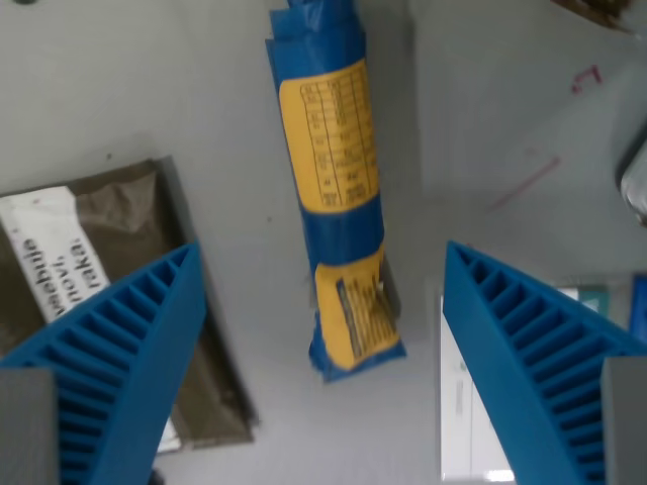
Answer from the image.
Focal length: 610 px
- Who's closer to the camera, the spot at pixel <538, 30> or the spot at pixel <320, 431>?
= spot at pixel <538, 30>
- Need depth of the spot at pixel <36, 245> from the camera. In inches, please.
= 10.6
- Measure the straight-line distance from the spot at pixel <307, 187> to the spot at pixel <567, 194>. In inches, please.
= 4.3
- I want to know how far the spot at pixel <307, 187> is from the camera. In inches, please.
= 9.0
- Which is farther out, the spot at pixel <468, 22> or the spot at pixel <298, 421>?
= spot at pixel <298, 421>
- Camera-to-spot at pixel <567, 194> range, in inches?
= 10.1
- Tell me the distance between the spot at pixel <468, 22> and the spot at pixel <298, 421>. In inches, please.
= 7.8
